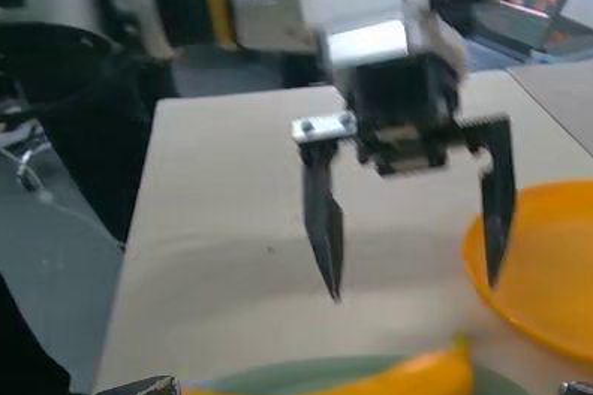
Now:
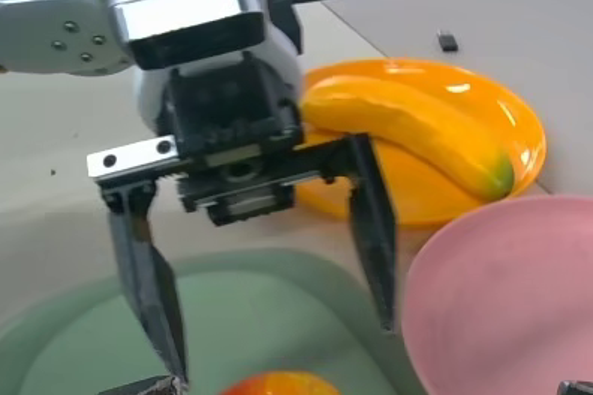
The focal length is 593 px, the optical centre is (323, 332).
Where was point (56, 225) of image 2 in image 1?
[261, 297]
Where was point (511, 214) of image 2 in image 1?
out of view
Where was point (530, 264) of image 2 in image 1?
out of view
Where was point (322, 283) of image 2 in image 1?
out of view
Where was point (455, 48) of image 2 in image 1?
out of view
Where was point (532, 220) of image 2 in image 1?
out of view
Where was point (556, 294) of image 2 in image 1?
out of view
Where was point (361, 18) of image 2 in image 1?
out of view
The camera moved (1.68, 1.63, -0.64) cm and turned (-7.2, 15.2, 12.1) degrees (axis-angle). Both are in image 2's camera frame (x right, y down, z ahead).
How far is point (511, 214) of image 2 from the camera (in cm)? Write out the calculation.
In image 1: out of view, so can't triangulate
Depth by eye: about 33.5 cm
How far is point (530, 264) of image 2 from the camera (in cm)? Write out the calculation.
In image 1: out of view, so can't triangulate
Depth by eye: about 32.9 cm
